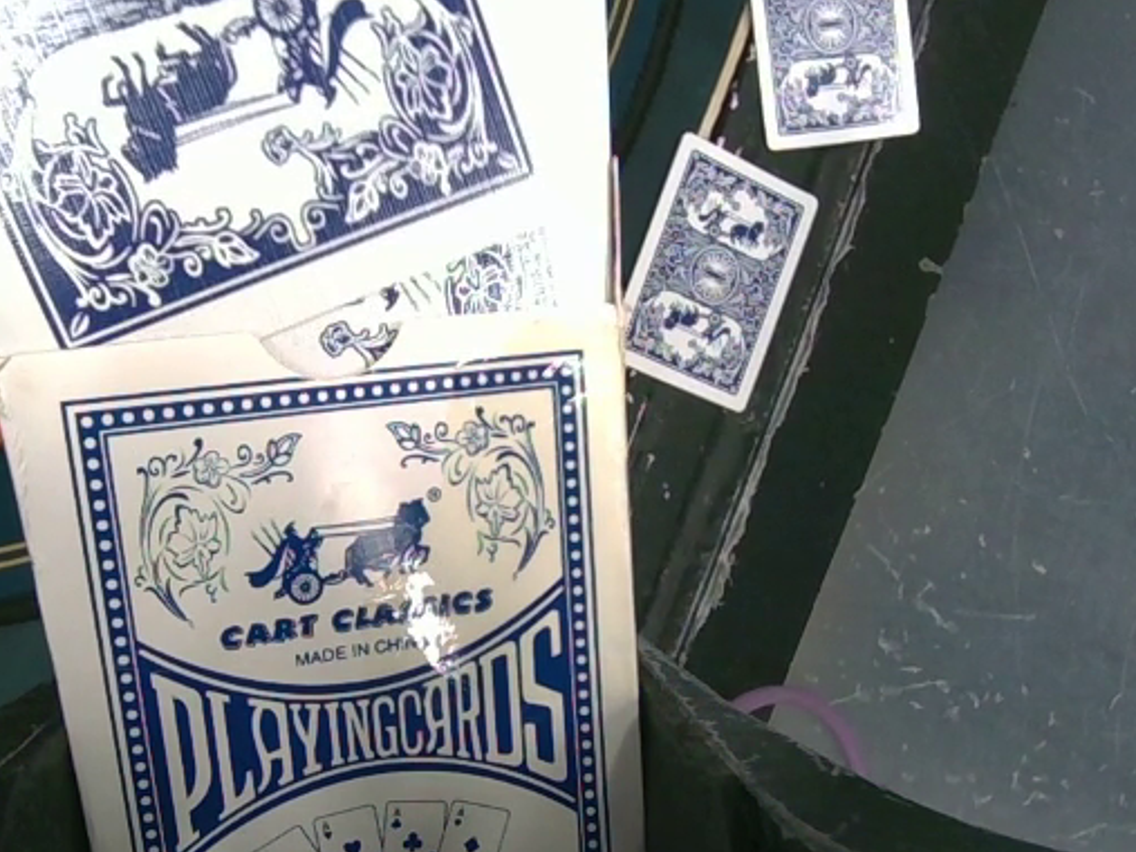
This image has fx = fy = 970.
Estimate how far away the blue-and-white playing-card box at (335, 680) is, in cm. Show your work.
Actual size ≈ 6.2 cm
Endpoints: (64, 702), (636, 657)
Size in pixels = √((636 - 64)² + (702 - 657)²) = 574 px
Depth = focal length · actual size / size in pixels = 970 · 6.2 / 574 = 10.5 cm
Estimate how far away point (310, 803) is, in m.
0.08
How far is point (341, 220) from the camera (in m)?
0.10
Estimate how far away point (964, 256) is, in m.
0.39
